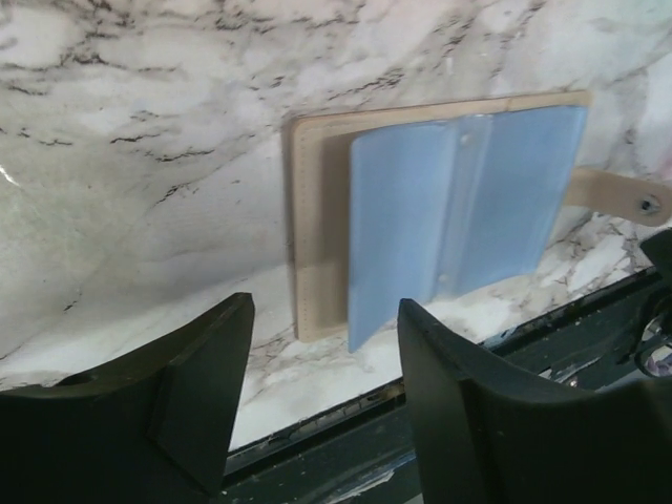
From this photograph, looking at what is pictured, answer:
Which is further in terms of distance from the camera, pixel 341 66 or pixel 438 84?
pixel 438 84

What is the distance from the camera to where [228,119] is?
133 millimetres

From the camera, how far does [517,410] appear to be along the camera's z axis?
0.160 feet

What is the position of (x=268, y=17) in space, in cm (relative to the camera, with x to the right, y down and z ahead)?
(-2.2, -7.3, 12.4)

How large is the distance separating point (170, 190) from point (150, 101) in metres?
0.028

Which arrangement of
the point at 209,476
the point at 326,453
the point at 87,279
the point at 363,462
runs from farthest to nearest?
the point at 363,462, the point at 326,453, the point at 87,279, the point at 209,476

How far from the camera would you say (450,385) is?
0.077 metres

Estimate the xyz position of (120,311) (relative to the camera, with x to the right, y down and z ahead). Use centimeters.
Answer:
(-7.9, 2.0, 14.8)

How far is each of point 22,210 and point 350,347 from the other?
128 mm

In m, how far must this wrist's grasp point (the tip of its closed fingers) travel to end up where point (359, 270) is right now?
0.028

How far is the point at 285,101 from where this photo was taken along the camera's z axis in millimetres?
139

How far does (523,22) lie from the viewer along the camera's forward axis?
0.547 feet

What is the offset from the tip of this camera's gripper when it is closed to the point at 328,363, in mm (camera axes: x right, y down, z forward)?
(1, 37, 65)

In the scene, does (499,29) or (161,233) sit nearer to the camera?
(161,233)

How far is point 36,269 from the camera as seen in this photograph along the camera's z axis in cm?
12.9

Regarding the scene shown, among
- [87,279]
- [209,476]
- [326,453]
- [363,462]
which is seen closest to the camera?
[209,476]

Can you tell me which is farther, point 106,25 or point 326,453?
point 326,453

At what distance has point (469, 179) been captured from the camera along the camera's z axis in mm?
191

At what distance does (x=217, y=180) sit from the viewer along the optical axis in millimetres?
141

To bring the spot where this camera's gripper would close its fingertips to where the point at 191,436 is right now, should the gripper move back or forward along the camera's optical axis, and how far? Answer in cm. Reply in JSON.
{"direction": "back", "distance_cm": 5.8}

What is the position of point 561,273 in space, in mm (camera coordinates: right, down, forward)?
(151, 11, 278)

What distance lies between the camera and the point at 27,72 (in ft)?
0.346

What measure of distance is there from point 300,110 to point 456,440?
0.375 ft

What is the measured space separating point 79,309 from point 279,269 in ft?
0.240

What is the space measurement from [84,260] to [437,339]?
0.376ft

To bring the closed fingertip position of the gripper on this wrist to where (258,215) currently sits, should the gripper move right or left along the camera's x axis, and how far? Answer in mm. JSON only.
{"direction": "left", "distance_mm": 24}

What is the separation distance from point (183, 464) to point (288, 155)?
0.103 m
